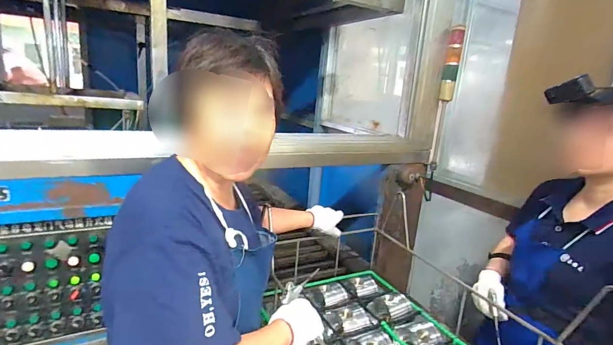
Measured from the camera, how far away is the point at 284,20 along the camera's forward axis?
6.691 feet

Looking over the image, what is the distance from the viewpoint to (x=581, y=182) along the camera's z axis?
0.89 metres

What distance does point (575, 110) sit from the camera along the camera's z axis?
887 millimetres

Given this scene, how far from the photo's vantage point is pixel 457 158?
5.461ft

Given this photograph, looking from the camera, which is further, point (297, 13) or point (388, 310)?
point (297, 13)

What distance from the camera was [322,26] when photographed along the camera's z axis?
76.71 inches

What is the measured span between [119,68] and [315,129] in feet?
4.49

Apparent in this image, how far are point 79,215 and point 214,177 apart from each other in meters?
0.56

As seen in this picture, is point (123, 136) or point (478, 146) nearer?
point (123, 136)

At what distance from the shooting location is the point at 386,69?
1759mm

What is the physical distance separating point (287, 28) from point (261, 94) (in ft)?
5.37

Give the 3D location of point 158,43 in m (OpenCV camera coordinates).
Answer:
(-0.453, -0.396, 1.066)

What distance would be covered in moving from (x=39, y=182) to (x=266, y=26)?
5.345 feet

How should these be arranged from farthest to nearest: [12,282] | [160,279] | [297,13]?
[297,13] > [12,282] > [160,279]

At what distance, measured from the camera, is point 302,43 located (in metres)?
2.08

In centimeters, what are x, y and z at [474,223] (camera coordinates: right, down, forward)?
(75.3, 23.0, 156.3)

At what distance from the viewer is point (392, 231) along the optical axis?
1481mm

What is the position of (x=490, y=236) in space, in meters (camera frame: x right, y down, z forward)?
(0.811, 0.281, 1.533)

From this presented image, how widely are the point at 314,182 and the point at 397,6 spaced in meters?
1.13

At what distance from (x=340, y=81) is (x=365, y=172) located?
1.801ft

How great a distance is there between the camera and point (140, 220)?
535 mm

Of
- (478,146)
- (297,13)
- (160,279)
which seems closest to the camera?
(160,279)

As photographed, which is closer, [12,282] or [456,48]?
[12,282]
